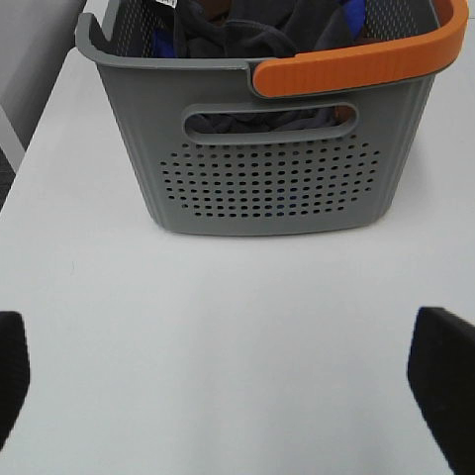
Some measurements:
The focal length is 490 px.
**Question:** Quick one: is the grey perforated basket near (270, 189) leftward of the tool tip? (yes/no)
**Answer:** no

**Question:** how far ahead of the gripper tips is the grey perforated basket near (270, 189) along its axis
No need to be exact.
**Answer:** 28 cm

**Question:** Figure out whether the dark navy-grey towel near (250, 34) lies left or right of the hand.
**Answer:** right

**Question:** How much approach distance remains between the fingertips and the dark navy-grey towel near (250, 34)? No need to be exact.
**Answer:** 40 cm

